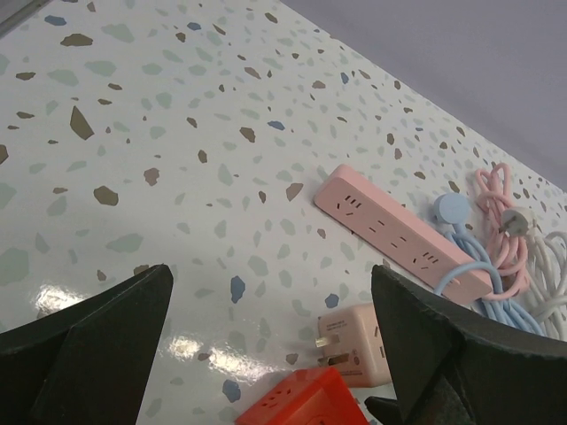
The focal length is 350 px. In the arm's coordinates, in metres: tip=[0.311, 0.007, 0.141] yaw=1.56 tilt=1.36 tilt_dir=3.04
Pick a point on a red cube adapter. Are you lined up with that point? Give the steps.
Red cube adapter: pixel (314, 396)
Spot straight below the gripper: (202, 326)
Gap right in the image ≈ 0.061 m
Gap up in the image ≈ -0.046 m
Image right, in the arm's axes = (cos(yaw), sin(yaw)) = (cos(1.56), sin(1.56)) = (0.011, 1.000)
Image up, in the arm's axes = (-sin(yaw), cos(yaw)) = (-1.000, 0.011)
Move = gap right × image right + gap up × image up = 0.061 × (0.011, 1.000) + (-0.046) × (-1.000, 0.011) = (0.047, 0.060) m
Target = tip + move = (0.311, 0.007) + (0.047, 0.060) = (0.358, 0.067) m
Distance to move = √(0.047² + 0.060²) = 0.076 m
Lined up (within 0.02 m)? 0.076 ≥ 0.02, so no
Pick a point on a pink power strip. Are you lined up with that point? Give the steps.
Pink power strip: pixel (347, 197)
Spot straight below the gripper: (202, 326)
Gap right in the image ≈ 0.115 m
Gap up in the image ≈ 0.121 m
Image right, in the arm's axes = (cos(yaw), sin(yaw)) = (cos(1.56), sin(1.56)) = (0.011, 1.000)
Image up, in the arm's axes = (-sin(yaw), cos(yaw)) = (-1.000, 0.011)
Move = gap right × image right + gap up × image up = 0.115 × (0.011, 1.000) + 0.121 × (-1.000, 0.011) = (-0.120, 0.116) m
Target = tip + move = (0.311, 0.007) + (-0.120, 0.116) = (0.191, 0.123) m
Distance to move = √((-0.120)² + 0.116²) = 0.167 m
Lined up (within 0.02 m)? 0.167 ≥ 0.02, so no
